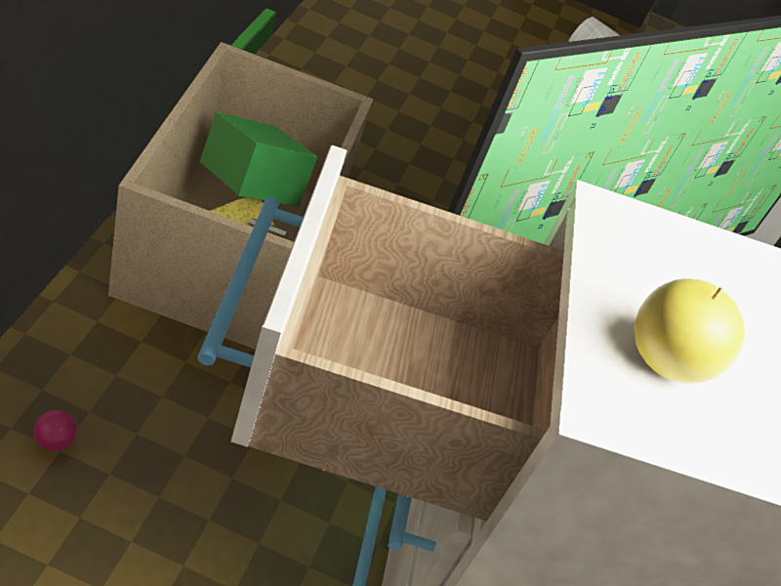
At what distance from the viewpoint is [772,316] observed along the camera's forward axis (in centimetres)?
68.8

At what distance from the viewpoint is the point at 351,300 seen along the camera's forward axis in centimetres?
79.0

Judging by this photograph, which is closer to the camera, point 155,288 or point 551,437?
point 551,437

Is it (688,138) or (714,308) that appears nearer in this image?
(714,308)

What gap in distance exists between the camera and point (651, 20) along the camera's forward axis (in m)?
1.945

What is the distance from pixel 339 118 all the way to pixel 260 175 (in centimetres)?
17.6

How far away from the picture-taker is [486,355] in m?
0.789

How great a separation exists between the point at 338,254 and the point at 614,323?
0.776ft

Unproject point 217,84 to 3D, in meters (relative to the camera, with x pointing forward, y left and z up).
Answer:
(1.235, 0.216, 0.260)

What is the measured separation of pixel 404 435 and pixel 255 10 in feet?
8.703

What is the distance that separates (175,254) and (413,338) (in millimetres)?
380

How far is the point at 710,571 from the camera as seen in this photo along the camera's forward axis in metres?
0.631

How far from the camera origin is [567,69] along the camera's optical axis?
82.2 cm

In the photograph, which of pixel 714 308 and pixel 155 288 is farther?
pixel 155 288

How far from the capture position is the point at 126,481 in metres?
0.979

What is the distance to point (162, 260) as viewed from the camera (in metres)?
1.069

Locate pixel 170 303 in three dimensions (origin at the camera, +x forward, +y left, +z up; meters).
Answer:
(1.113, 0.247, -0.012)
